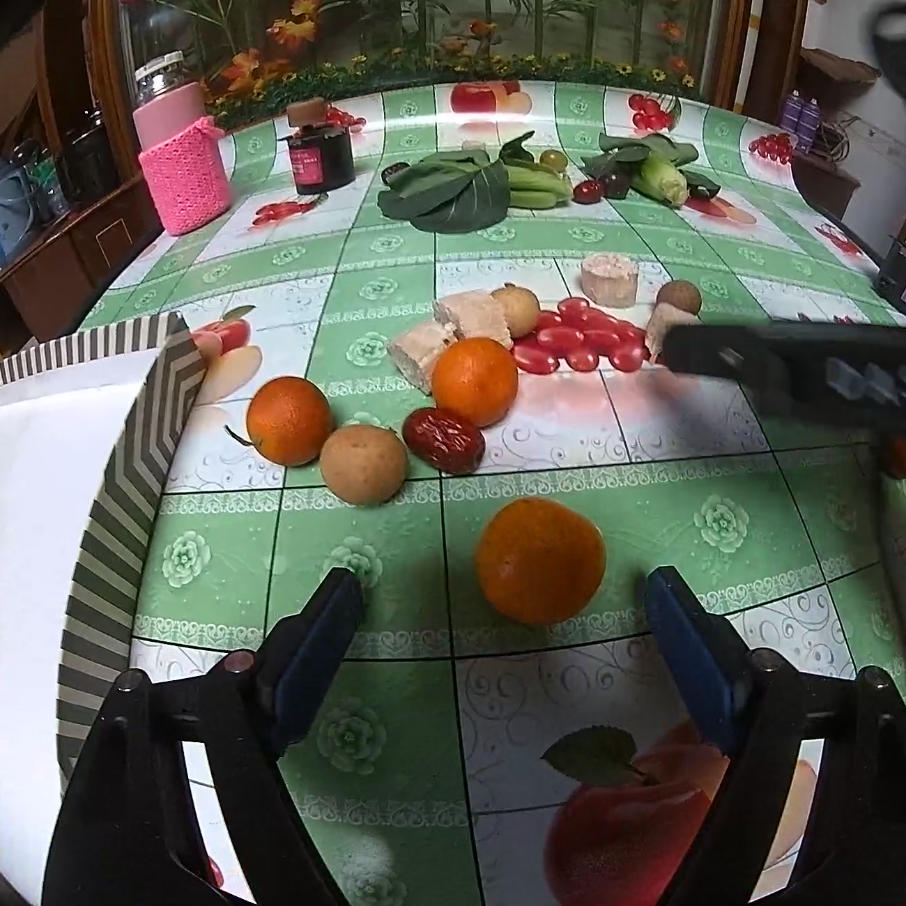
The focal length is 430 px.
Can you measure the dark jar at (323,155) to the lone orange at (541,559)? Answer in cm.
roughly 36.5 centimetres
what is distance between the red date at (443,440) and the brown round fruit at (363,465)
Answer in cm.
I get 2.7 centimetres.
Can u tell how long the red date at (443,440) is
Answer in cm.
close to 2.8 centimetres
What's the depth to the brown round fruit at (363,465)? Answer in cm.
I'd estimate 12.1 centimetres.
